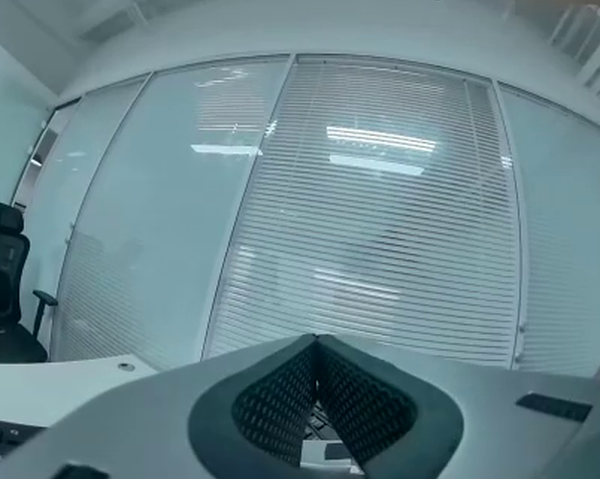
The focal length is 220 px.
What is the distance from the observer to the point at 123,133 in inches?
43.81

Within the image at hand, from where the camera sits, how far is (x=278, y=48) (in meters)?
1.025

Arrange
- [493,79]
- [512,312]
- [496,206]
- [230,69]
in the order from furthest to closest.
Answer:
[230,69] → [493,79] → [496,206] → [512,312]

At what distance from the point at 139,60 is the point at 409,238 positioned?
233.2 centimetres

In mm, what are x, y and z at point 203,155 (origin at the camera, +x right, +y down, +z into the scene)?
(-433, -369, 930)

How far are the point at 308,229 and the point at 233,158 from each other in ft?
1.470

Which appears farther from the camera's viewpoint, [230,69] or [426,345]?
[230,69]

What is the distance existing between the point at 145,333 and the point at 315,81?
134.7 centimetres

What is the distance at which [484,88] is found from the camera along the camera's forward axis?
30.90 inches

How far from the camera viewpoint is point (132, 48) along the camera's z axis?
1.452 meters

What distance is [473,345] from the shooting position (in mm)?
583

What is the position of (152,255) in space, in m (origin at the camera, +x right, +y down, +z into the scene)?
(-0.613, 0.073, 0.857)

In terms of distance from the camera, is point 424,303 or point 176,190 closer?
point 424,303

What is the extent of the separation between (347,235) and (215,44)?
1526mm

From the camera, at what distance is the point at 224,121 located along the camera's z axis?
96.2 cm

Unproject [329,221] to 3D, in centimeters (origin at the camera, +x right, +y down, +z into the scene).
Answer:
(10.0, -6.2, 76.8)

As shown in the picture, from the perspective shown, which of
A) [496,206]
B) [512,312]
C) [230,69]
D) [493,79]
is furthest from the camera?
[230,69]

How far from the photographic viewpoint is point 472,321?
602 mm

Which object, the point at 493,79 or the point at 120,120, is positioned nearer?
the point at 493,79

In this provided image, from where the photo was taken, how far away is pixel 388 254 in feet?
2.318

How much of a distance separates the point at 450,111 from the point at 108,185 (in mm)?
1761

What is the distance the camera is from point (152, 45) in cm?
135.6

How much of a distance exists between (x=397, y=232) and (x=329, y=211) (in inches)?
9.72
